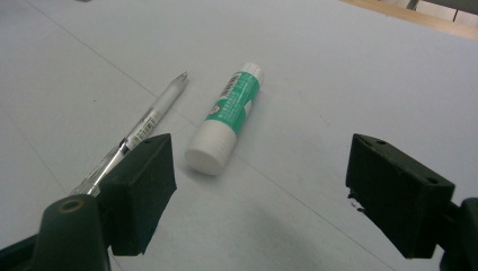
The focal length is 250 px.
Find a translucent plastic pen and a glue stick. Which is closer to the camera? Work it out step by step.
Translucent plastic pen: at (138, 134), depth ≈ 17.2 cm
Glue stick: at (211, 146), depth ≈ 14.7 cm
Compare the depths: 14.7 < 17.2
Closer: glue stick
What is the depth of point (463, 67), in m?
0.247
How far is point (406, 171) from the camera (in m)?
0.069
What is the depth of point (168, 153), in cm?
9.0
